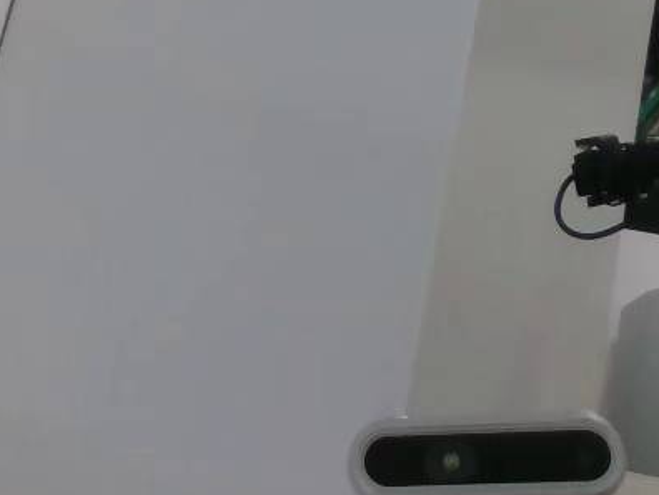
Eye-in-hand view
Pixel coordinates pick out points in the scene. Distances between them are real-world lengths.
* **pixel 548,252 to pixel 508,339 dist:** 17.2 cm
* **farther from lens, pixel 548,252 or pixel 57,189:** pixel 548,252
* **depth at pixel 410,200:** 82.2 cm
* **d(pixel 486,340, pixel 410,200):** 99.2 cm
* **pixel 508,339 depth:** 177.1 cm
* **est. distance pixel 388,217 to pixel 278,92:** 14.0 cm
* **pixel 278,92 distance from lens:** 84.0 cm
